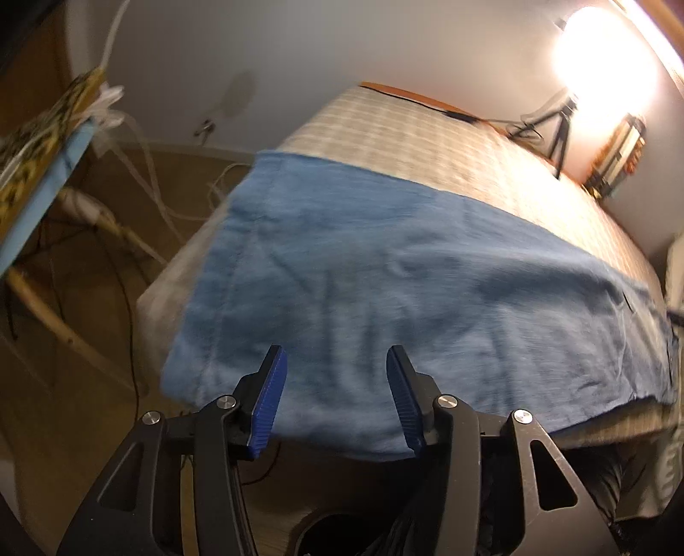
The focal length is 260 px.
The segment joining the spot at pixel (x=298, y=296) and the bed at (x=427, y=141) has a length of 30 centimeters.
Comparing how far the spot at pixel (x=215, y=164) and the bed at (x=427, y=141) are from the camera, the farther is the spot at pixel (x=215, y=164).
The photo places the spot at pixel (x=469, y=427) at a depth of 6 centimeters.
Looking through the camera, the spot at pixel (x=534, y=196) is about 28 centimeters away.
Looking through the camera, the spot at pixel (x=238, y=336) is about 14 centimeters away.
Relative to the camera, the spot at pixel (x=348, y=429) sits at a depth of 11 centimeters.
